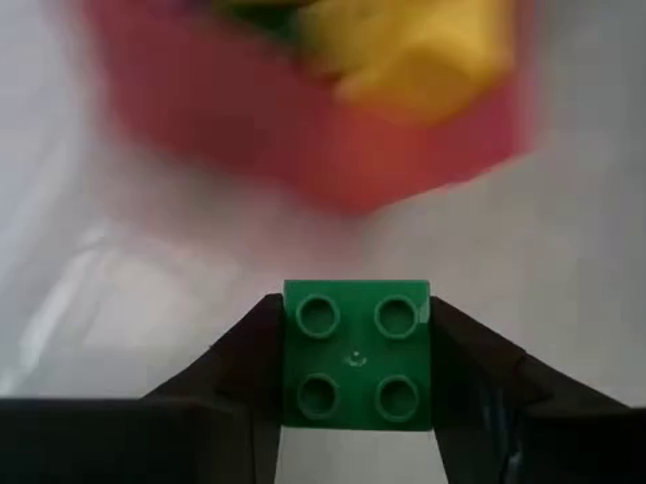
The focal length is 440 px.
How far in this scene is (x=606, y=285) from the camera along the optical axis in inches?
9.02

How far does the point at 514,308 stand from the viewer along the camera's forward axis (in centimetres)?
19.4

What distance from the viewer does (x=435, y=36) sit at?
0.12 meters

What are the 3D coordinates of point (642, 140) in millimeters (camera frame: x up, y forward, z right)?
(66, 294, 208)

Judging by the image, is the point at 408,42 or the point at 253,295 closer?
the point at 408,42

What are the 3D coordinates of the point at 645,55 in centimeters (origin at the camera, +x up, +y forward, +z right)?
(13.9, 33.6, 24.0)

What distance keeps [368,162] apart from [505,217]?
0.12 m

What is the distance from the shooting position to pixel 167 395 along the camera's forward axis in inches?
2.37

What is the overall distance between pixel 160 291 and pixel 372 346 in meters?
0.07

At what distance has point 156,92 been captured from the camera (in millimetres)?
107

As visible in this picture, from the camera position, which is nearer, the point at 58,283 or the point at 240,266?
the point at 58,283

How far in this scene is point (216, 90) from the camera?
103 mm

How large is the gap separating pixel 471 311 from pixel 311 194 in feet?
0.28

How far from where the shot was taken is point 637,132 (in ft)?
0.96

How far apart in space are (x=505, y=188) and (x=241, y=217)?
0.14m

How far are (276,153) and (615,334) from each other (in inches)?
7.76

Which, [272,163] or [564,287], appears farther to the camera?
[564,287]

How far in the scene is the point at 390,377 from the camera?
0.09 metres

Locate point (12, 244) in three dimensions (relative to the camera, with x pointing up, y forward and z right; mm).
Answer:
(-1, 115, -85)

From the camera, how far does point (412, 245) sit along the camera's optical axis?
0.18 metres

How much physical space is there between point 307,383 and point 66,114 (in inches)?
4.41

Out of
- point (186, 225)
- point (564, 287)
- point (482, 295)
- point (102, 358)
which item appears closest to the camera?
point (102, 358)

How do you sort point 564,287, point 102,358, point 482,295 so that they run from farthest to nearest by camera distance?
point 564,287 → point 482,295 → point 102,358
